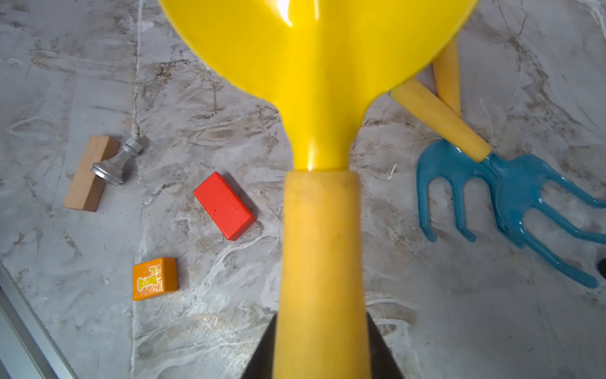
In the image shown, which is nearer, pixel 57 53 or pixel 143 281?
pixel 143 281

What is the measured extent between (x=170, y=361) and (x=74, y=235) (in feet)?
0.522

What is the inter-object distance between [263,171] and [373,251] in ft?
0.423

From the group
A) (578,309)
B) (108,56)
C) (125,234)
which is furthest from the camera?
(108,56)

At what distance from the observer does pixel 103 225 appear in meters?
0.287

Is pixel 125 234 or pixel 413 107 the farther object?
pixel 125 234

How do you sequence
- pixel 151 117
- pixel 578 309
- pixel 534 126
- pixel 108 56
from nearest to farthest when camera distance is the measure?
pixel 578 309 < pixel 534 126 < pixel 151 117 < pixel 108 56

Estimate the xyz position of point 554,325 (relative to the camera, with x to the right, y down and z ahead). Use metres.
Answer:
(0.197, 0.099, 0.197)

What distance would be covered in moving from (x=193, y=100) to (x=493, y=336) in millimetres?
359

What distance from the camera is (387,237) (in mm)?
235

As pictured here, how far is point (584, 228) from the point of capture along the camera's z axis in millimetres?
208

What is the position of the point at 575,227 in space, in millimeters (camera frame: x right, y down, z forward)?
(230, 30, 207)

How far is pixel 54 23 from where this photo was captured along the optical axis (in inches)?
14.99

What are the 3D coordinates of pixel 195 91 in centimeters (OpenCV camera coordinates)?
(-12.4, -10.7, 31.2)

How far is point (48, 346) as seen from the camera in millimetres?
264

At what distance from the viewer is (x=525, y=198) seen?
21.3cm

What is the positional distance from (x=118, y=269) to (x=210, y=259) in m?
0.091

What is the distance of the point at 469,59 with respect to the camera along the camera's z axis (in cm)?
26.5

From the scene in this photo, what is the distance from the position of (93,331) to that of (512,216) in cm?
38.4

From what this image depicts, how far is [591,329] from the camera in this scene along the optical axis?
0.192 m

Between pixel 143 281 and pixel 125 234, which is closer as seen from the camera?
pixel 143 281

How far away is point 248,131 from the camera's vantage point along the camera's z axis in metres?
0.287

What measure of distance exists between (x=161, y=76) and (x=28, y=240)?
0.211 meters
